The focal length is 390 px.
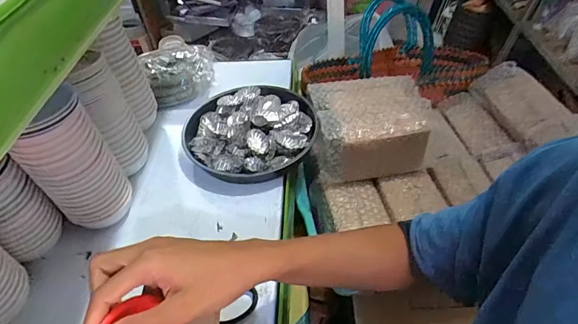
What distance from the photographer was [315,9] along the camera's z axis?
2.305m

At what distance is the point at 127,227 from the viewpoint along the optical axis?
54.0 cm

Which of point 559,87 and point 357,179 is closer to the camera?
point 357,179

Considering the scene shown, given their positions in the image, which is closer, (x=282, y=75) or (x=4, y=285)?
(x=4, y=285)

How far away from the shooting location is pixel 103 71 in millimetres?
519

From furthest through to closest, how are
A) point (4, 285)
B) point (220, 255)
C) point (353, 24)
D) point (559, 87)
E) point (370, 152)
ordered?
point (559, 87)
point (353, 24)
point (370, 152)
point (4, 285)
point (220, 255)

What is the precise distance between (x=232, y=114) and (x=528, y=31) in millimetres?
2156

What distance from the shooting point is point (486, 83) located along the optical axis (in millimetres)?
728

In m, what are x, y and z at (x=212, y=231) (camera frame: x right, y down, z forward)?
(-0.104, 0.095, 0.528)

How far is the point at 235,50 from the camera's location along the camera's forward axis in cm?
213.4

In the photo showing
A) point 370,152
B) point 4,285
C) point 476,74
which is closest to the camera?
point 4,285

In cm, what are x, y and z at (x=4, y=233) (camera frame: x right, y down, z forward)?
(-32.6, 8.2, 44.2)

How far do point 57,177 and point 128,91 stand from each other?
0.622 ft

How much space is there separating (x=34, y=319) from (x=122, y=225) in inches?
5.84

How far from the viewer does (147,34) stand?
2.373m

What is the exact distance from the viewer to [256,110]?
2.071 ft

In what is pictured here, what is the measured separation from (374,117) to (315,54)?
0.834 metres

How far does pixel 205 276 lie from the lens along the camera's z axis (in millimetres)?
308

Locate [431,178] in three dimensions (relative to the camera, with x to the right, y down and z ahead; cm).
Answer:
(22.7, 2.7, 61.2)

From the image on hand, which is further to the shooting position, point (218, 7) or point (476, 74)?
point (218, 7)

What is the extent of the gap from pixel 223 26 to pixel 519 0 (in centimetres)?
167.5

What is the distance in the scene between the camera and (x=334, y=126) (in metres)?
0.566

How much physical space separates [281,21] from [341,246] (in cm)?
190.4
